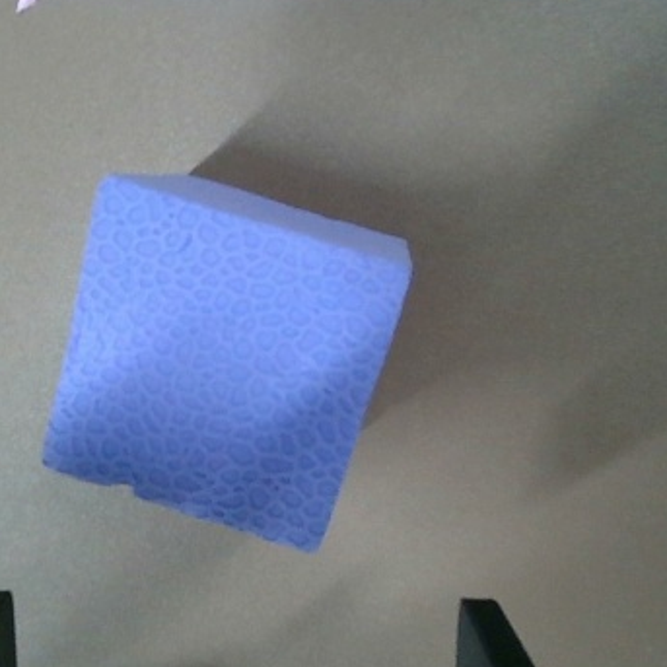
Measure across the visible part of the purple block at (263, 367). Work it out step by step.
True span ≈ 5.8 cm
Endpoints: (75, 310), (369, 400)
Span in pixels = √((369 - 75)² + (400 - 310)²) = 307 px
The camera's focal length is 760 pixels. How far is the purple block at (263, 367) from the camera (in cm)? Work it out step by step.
Depth = focal length × true span / span in pixels = 760 × 5.8 / 307 = 14.4 cm
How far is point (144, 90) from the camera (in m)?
0.19
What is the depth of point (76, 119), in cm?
19.3
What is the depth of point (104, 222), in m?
0.14
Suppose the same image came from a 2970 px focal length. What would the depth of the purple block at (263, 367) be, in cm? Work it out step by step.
Depth = focal length × true span / span in pixels = 2970 × 5.8 / 307 = 56.1 cm
